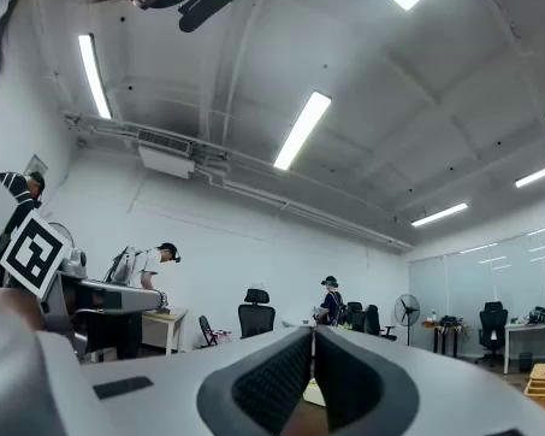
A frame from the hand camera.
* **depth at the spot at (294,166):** 3711 mm.
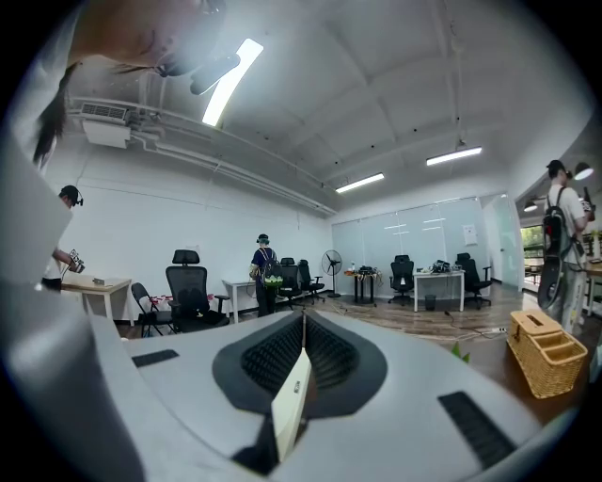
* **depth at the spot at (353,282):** 4081 mm.
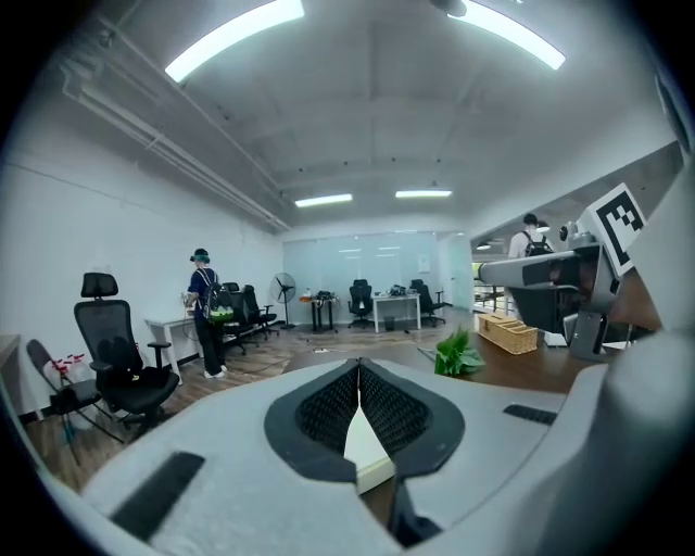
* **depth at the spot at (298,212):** 4511 mm.
